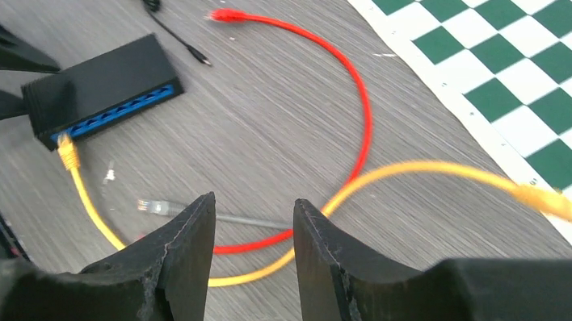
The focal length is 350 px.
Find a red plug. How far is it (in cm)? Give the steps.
Pixel: (223, 14)
Endpoints: (209, 13), (247, 17)
Span in pixels = sqrt((247 - 209)**2 + (17 - 13)**2) = 38 px
True span ~ 4.4 cm
Depth = focal length * true span / span in pixels = 350 * 4.4 / 38 = 40.5 cm
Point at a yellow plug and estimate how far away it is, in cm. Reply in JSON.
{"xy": [546, 201], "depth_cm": 27.2}
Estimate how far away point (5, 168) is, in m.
0.35
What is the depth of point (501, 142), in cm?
29.8
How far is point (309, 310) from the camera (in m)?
0.10
